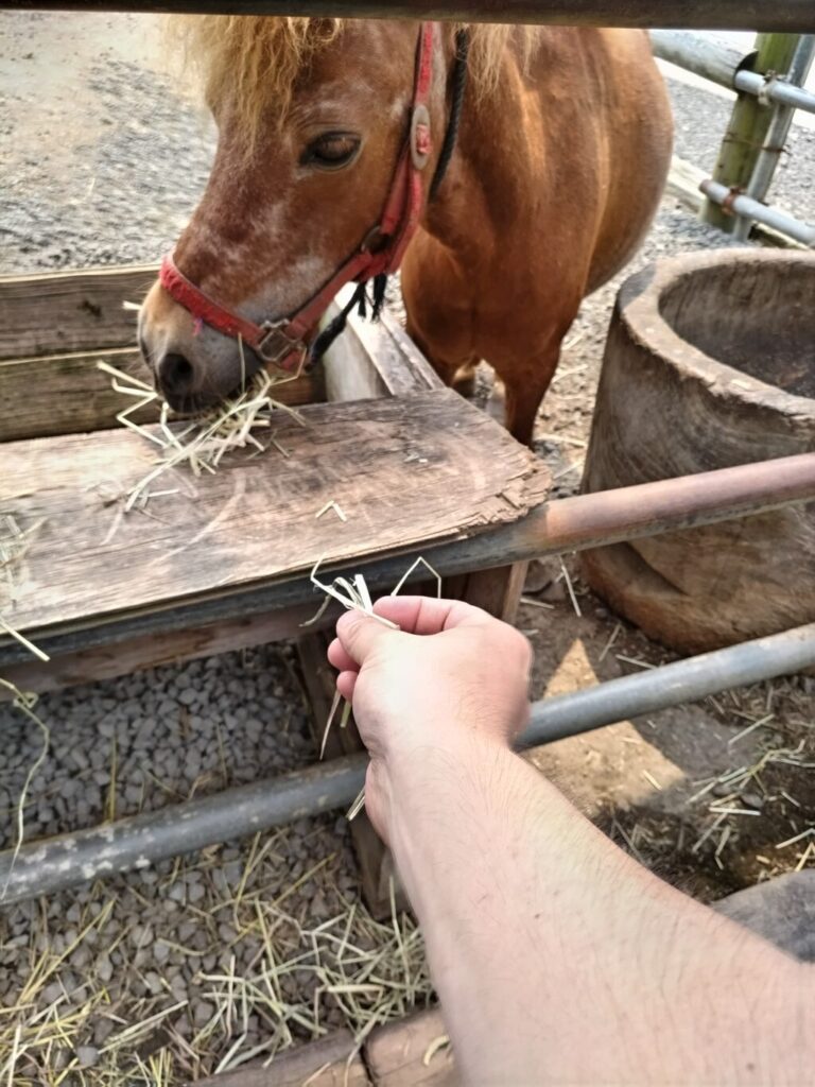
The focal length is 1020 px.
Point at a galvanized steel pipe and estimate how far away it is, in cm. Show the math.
Pixel: (698, 55)
Endpoints: (651, 38), (738, 70)
Span in pixels = sqrt((738 - 651)^2 + (70 - 38)^2) = 93 px
Actual span: about 22.7 cm
Distance = focal length * actual span / span in pixels = 1020 * 22.7 / 93 = 249.0 cm
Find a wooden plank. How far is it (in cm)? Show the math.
Pixel: (337, 747)
Endpoints: (308, 634), (388, 916)
Span in pixels = sqrt((388 - 308)^2 + (916 - 634)^2) = 293 px
Actual span: about 31.7 cm
Distance = focal length * actual span / span in pixels = 1020 * 31.7 / 293 = 110.4 cm
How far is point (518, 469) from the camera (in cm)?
87.1
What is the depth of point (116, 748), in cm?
119.7
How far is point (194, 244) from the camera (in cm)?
94.7
